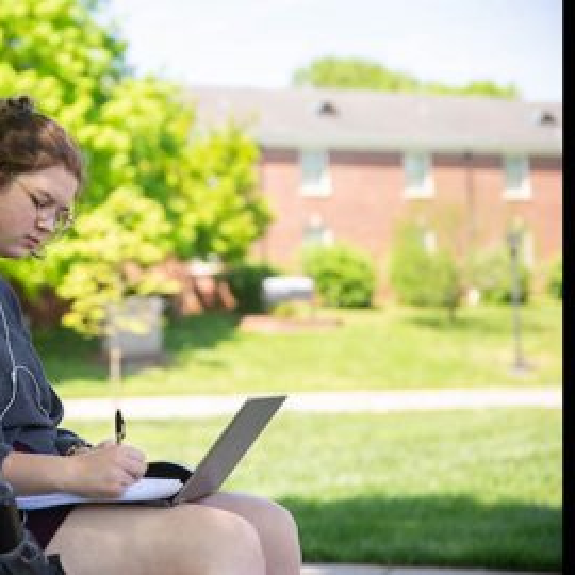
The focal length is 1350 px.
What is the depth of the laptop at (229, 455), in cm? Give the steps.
Endpoints: (270, 396), (188, 503)
Physical size: about 24.9 cm
Size in pixels = sqrt((270 - 188)^2 + (503 - 396)^2) = 135 px
Depth = focal length * physical size / size in pixels = 1350 * 24.9 / 135 = 249.0 cm
